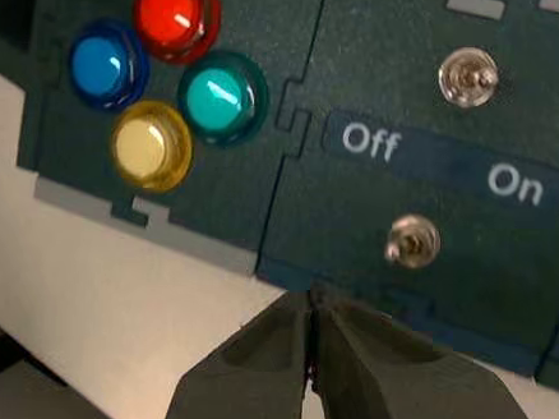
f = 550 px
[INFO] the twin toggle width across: 1.7 cm
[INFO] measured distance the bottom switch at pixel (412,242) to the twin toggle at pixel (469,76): 5.5 cm
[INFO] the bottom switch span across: 1.7 cm
